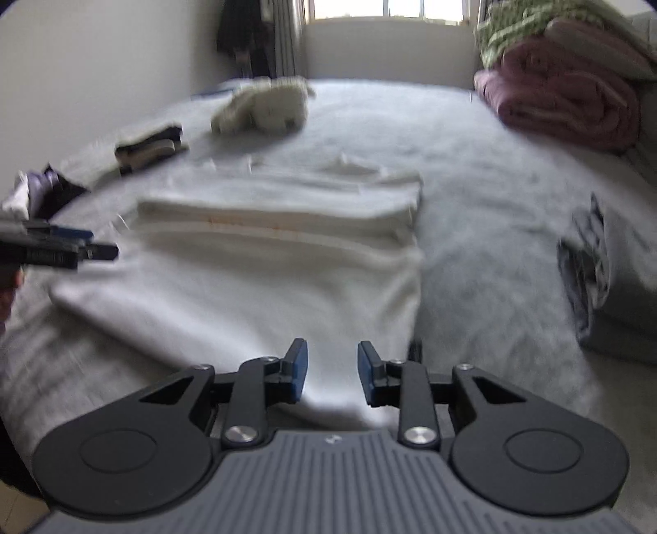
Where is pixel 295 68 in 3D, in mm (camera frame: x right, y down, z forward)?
(-297, -1716, 2150)

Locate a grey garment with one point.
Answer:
[608,279]

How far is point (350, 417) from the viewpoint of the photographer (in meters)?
0.150

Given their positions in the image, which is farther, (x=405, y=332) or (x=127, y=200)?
(x=127, y=200)

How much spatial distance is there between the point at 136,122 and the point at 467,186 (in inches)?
57.02

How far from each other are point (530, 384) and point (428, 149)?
1.440 feet

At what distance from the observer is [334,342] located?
0.192 m

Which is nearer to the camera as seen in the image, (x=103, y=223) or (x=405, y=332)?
(x=405, y=332)

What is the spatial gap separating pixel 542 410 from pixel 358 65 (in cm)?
266.2

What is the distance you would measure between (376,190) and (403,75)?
7.467 ft

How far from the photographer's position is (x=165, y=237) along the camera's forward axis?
28.6 cm

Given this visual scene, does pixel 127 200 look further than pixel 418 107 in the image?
No

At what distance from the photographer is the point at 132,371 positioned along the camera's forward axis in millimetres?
177

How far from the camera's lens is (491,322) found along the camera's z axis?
0.200m

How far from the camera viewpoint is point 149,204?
335 millimetres

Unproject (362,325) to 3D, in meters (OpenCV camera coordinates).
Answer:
(0.021, 0.035, 0.199)

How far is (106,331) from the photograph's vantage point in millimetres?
200

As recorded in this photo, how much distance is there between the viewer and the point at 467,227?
29.6 centimetres
